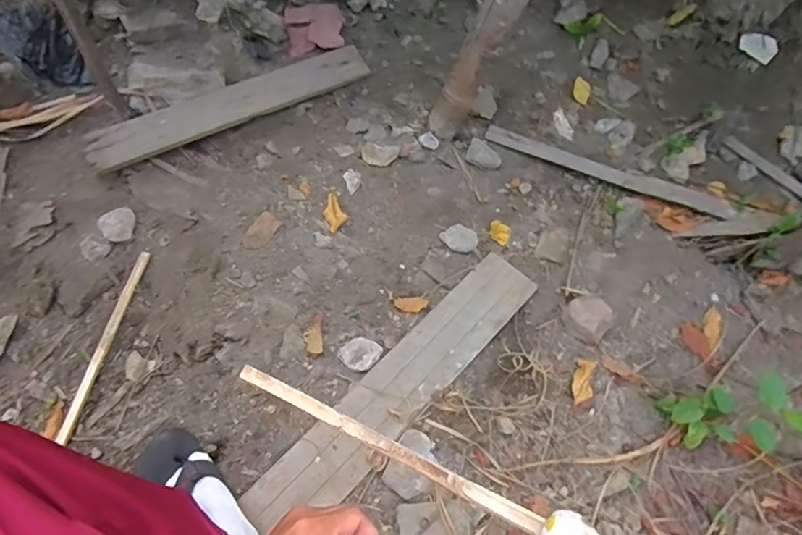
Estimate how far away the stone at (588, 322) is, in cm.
88.8
